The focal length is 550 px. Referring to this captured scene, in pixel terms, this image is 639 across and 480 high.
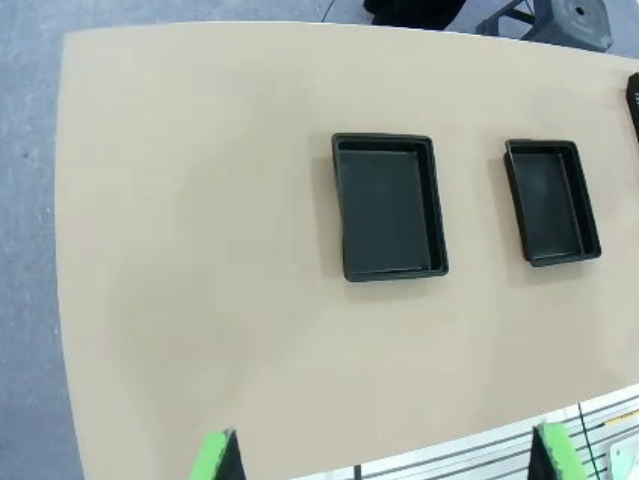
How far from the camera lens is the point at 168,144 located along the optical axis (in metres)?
0.653

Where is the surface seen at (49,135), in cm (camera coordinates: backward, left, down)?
(-145.3, 80.0, -31.3)

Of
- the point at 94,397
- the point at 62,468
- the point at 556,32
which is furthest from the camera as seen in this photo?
the point at 556,32

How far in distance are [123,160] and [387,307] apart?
0.377m

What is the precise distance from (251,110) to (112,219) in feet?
0.729

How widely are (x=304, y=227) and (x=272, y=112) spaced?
157 mm

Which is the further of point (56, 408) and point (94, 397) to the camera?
point (56, 408)

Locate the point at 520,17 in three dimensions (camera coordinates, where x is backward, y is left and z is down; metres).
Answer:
(-1.755, -0.699, -0.814)

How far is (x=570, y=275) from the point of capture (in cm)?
76.0

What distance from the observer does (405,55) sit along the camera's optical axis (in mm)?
766

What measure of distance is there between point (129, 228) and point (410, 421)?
41.9cm

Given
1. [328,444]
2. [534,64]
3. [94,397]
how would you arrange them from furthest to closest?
[534,64]
[328,444]
[94,397]

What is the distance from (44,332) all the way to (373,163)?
1.094 metres

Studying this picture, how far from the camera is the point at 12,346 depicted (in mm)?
1314

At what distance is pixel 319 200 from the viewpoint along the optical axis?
0.687 metres

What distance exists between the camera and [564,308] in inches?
29.32

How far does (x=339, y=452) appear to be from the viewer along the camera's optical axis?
62.5 centimetres

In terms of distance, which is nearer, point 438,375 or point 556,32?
point 438,375

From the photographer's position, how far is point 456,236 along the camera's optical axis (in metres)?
0.724

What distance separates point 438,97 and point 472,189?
0.145m

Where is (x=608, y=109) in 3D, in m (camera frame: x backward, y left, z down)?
(-0.855, -0.505, -0.241)

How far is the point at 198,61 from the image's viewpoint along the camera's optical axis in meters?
0.687

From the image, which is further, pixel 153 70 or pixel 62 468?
pixel 62 468
